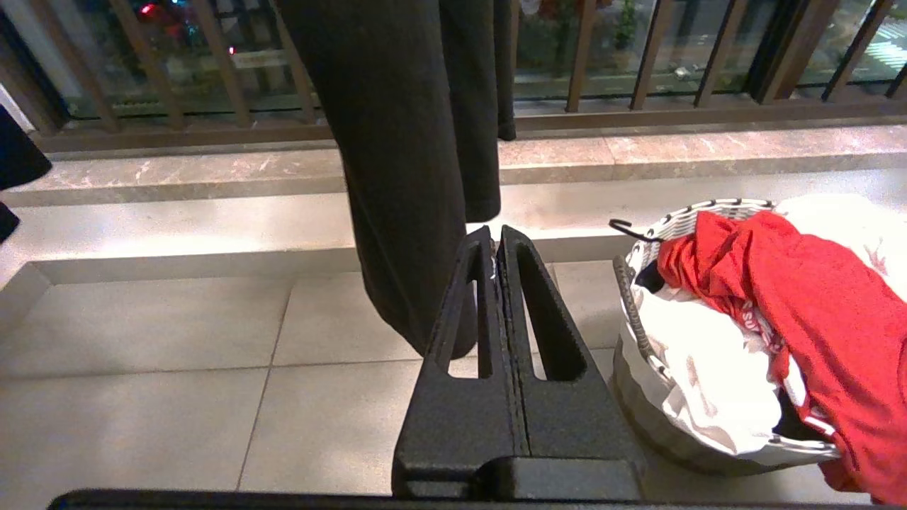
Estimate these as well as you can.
Prompt: If you stood in front of the camera looking at it, would the basket at (640, 381) be on your right?
Response: no

Prompt: Viewed in portrait after an anticlockwise quarter-turn, does the garment at (723, 406) lie toward the bottom or top?
Response: top

